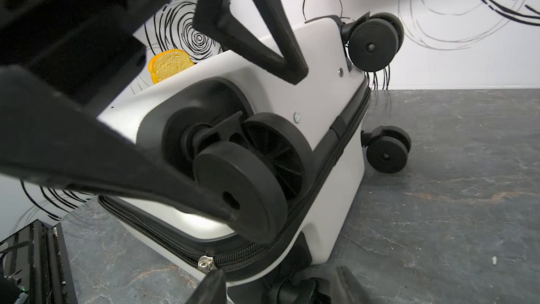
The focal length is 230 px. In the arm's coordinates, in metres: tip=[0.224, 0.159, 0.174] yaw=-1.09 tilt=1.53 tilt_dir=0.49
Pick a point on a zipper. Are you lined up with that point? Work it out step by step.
Zipper: at (230, 260)
Where the gripper would land, going straight down: below the picture
Offset right in the picture ≈ -0.049 m
Offset up in the picture ≈ 0.047 m
Picture right, in the arm's axes = (cos(yaw), sin(yaw)) = (cos(-1.09), sin(-1.09)) = (0.462, -0.887)
Picture up, in the arm's axes = (-sin(yaw), cos(yaw)) = (0.887, 0.462)
Move = offset right * picture right + offset up * picture up = -0.049 * (0.462, -0.887) + 0.047 * (0.887, 0.462) = (0.019, 0.065) m
Goal = tip + move = (0.224, 0.159) + (0.019, 0.065) = (0.243, 0.224) m
Length of the move = sqrt(0.019^2 + 0.065^2) = 0.068 m
Lined up (within 0.02 m)? 0.068 >= 0.02, so no
